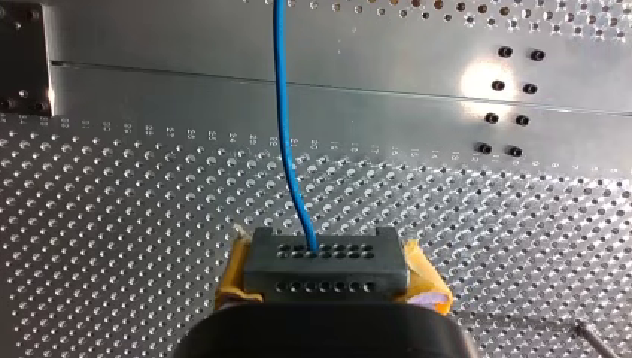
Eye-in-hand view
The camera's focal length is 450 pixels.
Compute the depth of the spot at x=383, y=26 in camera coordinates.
About 40.8 centimeters from the camera.
